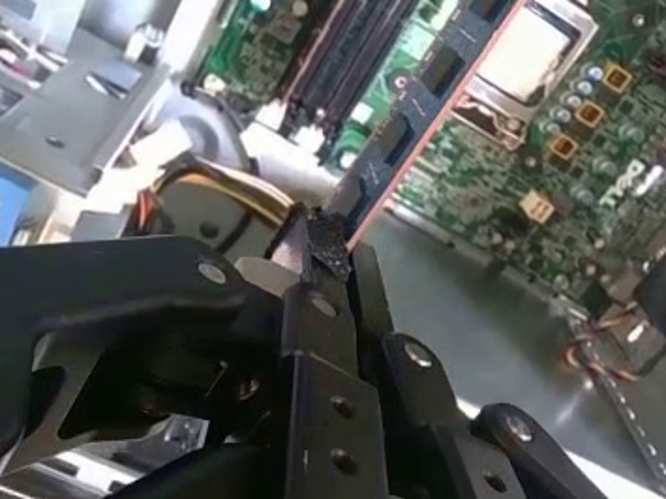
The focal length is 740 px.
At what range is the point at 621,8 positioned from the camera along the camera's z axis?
336 millimetres

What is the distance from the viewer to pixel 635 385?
13.45 inches

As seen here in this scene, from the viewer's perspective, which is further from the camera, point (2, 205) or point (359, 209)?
point (2, 205)

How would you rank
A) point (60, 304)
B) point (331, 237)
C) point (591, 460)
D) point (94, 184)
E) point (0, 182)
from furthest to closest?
point (591, 460), point (94, 184), point (0, 182), point (331, 237), point (60, 304)

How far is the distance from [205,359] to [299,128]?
0.241m

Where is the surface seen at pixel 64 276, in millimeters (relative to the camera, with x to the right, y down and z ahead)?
(-33, 3, 91)

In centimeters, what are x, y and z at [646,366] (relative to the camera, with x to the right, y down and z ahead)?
(14.4, 5.4, 34.5)

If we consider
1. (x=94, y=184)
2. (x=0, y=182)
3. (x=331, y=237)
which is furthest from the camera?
(x=94, y=184)

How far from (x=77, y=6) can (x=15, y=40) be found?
29 mm

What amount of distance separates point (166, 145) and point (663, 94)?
0.228 m

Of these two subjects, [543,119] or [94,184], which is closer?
[94,184]

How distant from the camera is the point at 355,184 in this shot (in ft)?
0.555

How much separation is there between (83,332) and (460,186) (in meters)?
0.300

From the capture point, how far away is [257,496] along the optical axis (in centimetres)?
7.9

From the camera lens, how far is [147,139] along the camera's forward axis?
32.6 centimetres

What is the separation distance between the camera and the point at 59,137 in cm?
23.1

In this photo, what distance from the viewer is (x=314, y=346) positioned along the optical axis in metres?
0.108

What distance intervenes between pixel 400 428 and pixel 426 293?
8.56 inches

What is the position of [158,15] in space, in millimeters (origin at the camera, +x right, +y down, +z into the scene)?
(-80, -107, 343)

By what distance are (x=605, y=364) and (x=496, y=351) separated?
0.073m

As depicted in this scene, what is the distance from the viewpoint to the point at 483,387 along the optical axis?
27.1 centimetres

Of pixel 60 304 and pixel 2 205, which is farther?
pixel 2 205

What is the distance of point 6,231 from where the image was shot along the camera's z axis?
0.666ft
